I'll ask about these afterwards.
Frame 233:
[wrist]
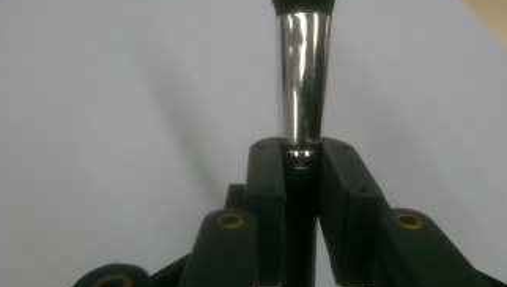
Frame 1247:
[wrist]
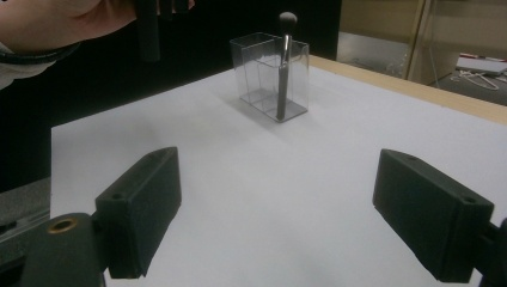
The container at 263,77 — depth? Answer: ~36.3 cm
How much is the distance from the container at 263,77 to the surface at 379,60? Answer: ~213.8 cm
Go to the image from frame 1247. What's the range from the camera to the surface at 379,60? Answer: ~213.9 cm
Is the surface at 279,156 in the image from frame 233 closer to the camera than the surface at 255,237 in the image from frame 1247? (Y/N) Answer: Y
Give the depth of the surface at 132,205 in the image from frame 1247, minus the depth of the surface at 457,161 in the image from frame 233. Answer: -13.9 cm
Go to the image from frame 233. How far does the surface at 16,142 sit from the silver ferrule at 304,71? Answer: ~16.8 cm
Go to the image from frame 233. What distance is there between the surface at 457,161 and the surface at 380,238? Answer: ~17.2 cm
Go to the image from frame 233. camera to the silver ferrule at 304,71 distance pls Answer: ~8.0 cm
